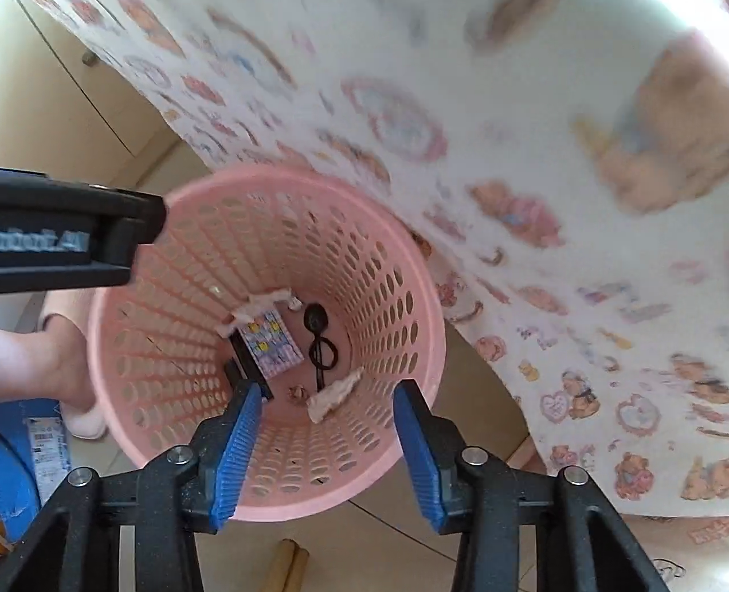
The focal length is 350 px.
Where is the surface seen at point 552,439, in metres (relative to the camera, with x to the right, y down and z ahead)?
(0.144, 0.107, 0.223)

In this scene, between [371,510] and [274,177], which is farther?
[371,510]

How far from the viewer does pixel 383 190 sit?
168 millimetres

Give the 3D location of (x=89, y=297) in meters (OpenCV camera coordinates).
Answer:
(-0.358, 0.001, 0.357)

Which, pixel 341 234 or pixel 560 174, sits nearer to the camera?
pixel 560 174

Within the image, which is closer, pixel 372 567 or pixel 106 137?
pixel 106 137

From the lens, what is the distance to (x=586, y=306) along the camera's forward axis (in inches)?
4.70

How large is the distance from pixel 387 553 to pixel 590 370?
1.185 ft

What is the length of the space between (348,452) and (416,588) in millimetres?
325

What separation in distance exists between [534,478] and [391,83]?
102 mm

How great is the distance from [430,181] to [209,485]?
0.366 feet

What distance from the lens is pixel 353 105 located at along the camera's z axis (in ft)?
0.31

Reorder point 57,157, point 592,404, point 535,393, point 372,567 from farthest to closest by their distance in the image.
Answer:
point 372,567 > point 57,157 > point 535,393 > point 592,404

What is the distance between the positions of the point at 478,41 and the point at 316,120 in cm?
8.9

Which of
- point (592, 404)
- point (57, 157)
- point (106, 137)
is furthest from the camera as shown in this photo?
point (106, 137)

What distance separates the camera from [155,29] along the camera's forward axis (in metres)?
0.09

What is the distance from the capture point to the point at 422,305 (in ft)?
0.75

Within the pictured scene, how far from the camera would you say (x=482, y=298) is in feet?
0.82

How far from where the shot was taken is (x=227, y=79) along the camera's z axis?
0.395 ft

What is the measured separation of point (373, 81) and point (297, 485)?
23.5 centimetres

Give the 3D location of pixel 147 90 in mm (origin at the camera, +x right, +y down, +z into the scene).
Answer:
(-154, -153, 189)

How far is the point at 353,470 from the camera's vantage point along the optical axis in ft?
0.68

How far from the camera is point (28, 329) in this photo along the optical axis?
1.173ft
